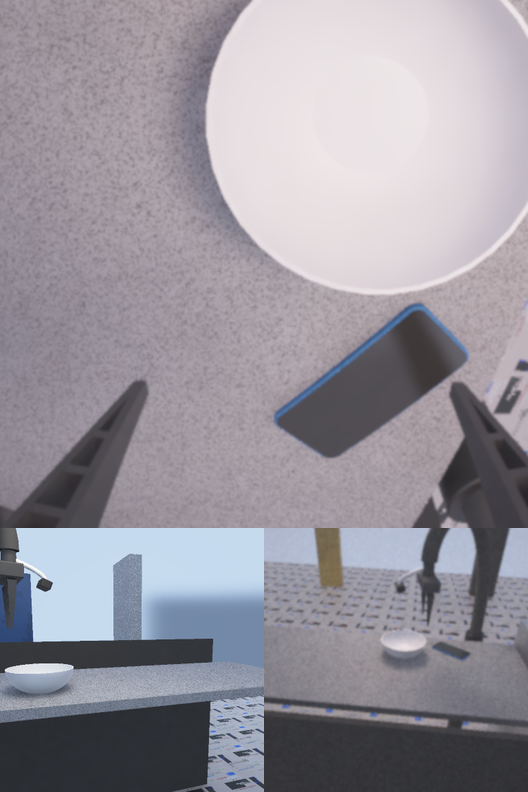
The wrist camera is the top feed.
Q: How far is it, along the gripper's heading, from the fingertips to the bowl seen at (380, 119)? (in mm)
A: Roughly 171mm ahead of the tips.
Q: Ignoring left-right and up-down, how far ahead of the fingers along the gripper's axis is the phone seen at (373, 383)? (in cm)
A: Estimated 17.5cm.
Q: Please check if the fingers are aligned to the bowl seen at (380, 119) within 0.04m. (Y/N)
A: N
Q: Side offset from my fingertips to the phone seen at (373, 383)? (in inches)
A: Something like 2.4in right.
